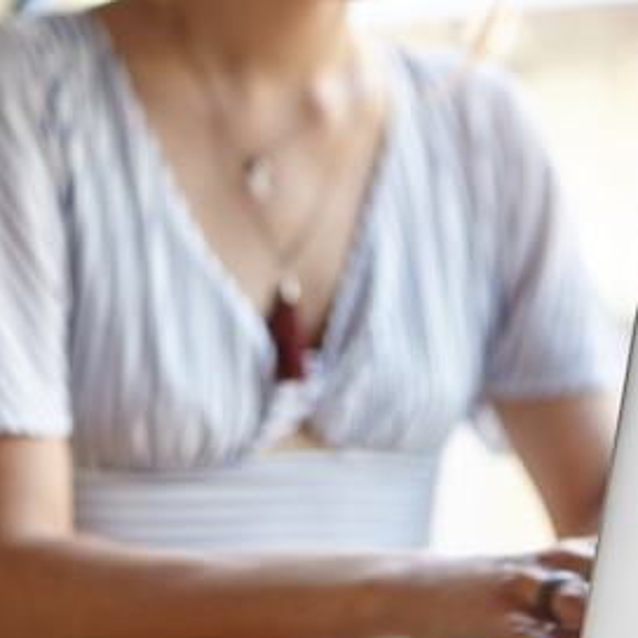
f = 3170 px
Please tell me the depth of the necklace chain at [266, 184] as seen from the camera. 1.81m
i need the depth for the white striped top 1.74m
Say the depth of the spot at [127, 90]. 1.78m
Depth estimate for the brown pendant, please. 1.76m
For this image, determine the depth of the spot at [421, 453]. 1.83m
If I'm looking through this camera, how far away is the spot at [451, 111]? 1.90m
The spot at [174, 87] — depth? 1.80m
